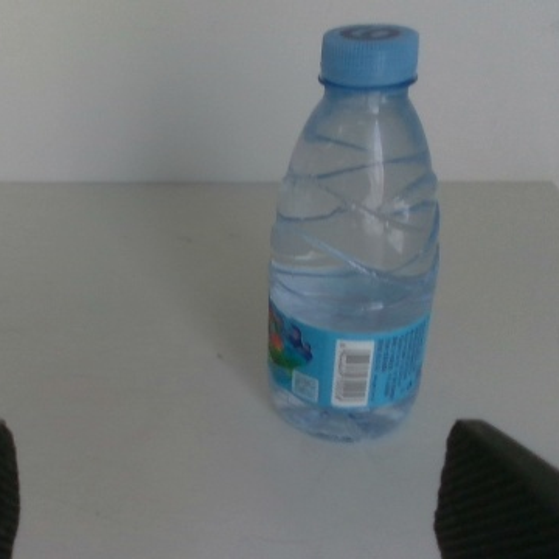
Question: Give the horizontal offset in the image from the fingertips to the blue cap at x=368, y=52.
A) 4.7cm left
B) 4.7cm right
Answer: B)

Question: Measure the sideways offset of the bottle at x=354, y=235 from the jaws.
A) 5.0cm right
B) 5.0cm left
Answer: A)

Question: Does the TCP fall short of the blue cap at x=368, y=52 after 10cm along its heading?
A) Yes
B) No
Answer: A)

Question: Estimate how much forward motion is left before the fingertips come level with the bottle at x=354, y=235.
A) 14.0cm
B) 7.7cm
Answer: A)

